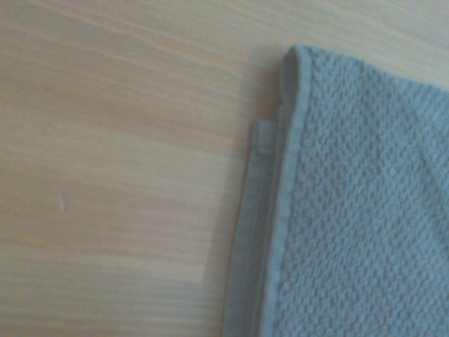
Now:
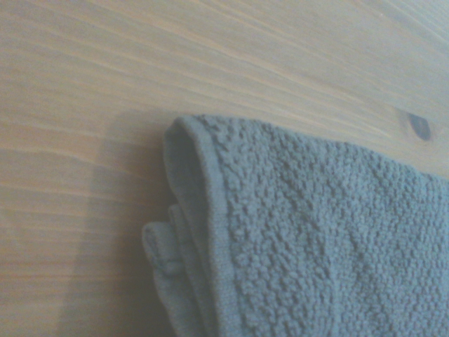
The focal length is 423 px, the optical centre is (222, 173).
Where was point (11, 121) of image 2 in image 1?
[196, 45]
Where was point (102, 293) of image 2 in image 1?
[237, 156]
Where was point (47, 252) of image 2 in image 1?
[209, 124]
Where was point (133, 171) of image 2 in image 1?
[262, 85]
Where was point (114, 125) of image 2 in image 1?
[252, 53]
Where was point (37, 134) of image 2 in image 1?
[209, 54]
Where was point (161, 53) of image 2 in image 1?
[287, 7]
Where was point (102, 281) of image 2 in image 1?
[238, 149]
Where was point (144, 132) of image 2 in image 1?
[272, 60]
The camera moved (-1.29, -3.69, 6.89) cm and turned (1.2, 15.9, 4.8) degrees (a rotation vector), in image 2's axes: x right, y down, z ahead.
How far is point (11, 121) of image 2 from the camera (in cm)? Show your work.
Match in image 1: (196, 45)
Lens distortion: small
Without the rotation = (196, 45) rotated by (-1.2, -15.9, -4.8) degrees = (62, 55)
Parallax in y = 55 − 121 = -66 px
Pixels from centre = 55 − 173 = -118 px
Depth = (focal length × move down − pixels from centre × move ahead) / parallax = (423 × (-3.69) − (-118) × 6.89) / (-66) = (-1560.87 − (-813.02)) / (-66) = -747.85 / (-66) = 11.3 cm
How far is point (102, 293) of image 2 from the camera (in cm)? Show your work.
Match in image 1: (237, 156)
Lens distortion: small
Without the rotation = (237, 156) rotated by (-1.2, -15.9, -4.8) degrees = (117, 168)
Parallax in y = 168 − 293 = -125 px
Pixels from centre = 168 − 173 = -5 px
Depth = (focal length × move down − pixels from centre × move ahead) / parallax = (423 × (-3.69) − (-5) × 6.89) / (-125) = (-1560.87 − (-34.45)) / (-125) = -1526.42 / (-125) = 12.2 cm
